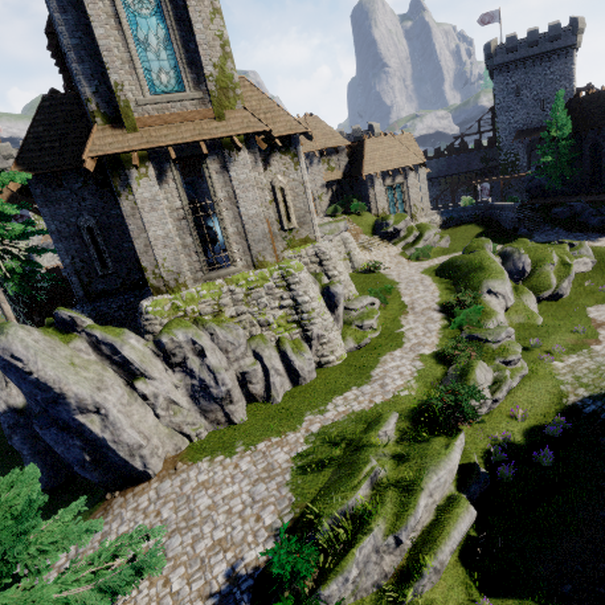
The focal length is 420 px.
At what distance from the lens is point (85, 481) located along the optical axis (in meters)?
21.5

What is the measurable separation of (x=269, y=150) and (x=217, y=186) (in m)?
4.81

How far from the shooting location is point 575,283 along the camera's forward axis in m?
27.7

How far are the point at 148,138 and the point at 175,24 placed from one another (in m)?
4.37

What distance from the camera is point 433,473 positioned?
11613mm

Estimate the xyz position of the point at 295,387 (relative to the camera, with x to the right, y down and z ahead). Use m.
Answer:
(-0.22, 3.81, 18.96)

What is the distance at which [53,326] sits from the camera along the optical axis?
1735 centimetres

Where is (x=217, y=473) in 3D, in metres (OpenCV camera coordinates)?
(-2.89, 5.98, 14.96)

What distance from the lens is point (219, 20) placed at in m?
17.7

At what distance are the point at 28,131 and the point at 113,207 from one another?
4090mm

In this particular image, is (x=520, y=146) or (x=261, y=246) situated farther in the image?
(x=520, y=146)

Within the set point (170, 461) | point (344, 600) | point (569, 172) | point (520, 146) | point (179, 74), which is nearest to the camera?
point (344, 600)

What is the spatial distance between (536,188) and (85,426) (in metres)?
44.9

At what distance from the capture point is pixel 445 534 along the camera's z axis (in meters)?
11.1

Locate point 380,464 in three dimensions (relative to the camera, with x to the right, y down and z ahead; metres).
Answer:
(2.41, 4.94, 12.55)

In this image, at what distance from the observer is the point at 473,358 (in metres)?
18.0

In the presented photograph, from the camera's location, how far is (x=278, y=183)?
22369 mm

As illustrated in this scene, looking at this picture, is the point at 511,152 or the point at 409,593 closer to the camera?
the point at 409,593

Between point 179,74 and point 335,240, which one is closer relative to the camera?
point 179,74

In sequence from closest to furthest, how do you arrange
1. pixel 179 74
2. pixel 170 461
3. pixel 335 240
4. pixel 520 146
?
1. pixel 170 461
2. pixel 179 74
3. pixel 335 240
4. pixel 520 146

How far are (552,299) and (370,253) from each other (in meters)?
14.5

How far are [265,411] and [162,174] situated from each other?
10.4 meters

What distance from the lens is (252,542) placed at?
466 inches
